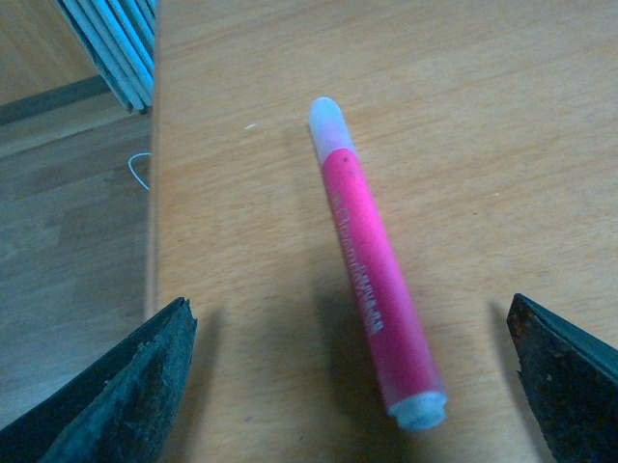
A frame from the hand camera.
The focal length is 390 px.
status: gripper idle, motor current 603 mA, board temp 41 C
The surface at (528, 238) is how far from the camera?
5.1 in
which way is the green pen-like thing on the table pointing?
It's pink, not green
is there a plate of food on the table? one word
No
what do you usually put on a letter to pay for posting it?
A postage stamp
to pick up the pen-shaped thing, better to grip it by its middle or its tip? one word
Middle
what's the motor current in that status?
The motor current is 603 mA.
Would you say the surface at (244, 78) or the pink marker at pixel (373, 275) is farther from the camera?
the surface at (244, 78)
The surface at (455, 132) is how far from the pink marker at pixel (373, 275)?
3.4 in
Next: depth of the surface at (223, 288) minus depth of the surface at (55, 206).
-32.9 in
